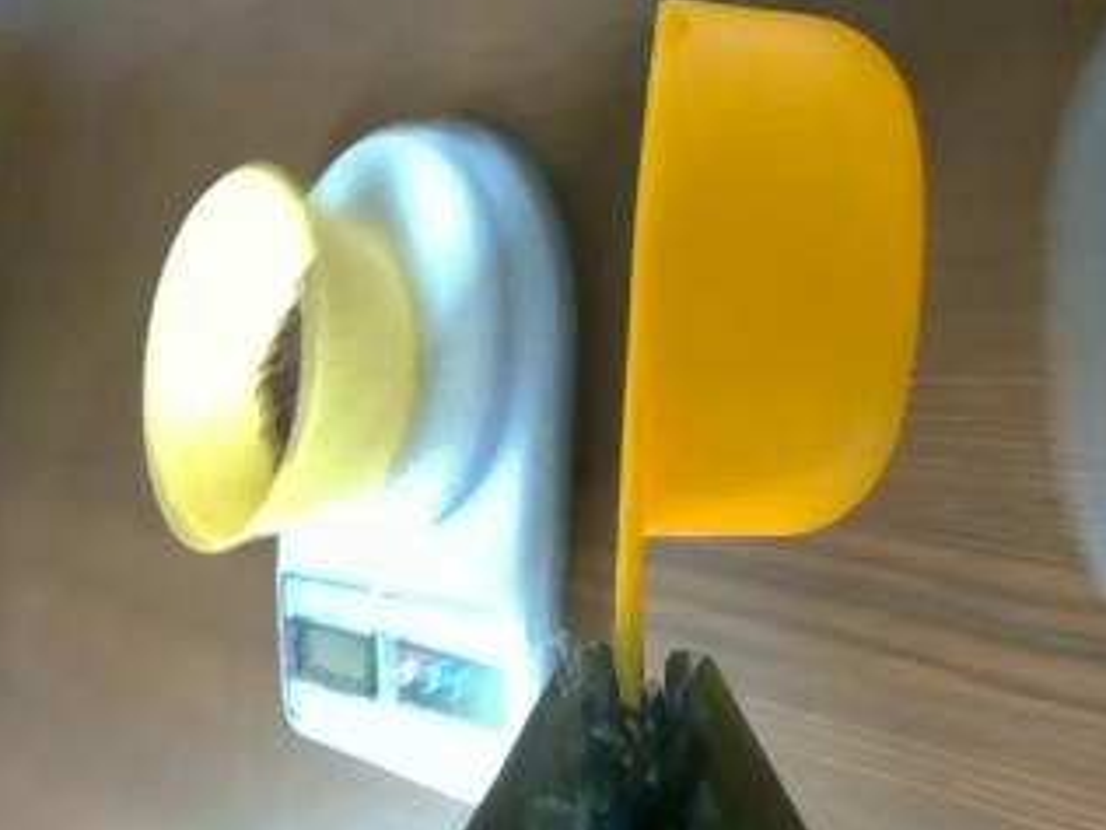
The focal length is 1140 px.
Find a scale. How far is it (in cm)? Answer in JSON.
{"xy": [421, 565], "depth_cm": 37.6}
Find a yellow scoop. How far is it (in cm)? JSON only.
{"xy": [778, 208], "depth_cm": 11.2}
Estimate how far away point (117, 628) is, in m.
0.61
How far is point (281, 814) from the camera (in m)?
0.47
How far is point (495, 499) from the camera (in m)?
0.35
